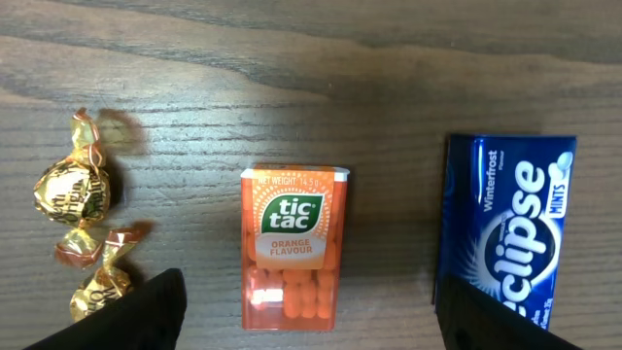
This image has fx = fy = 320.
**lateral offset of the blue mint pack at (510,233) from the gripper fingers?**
6.9 cm to the right.

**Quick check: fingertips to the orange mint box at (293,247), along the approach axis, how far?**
Around 1.9 cm.

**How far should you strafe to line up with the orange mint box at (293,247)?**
0.5 cm to the left.

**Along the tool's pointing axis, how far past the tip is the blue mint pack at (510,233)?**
Around 2.1 cm.

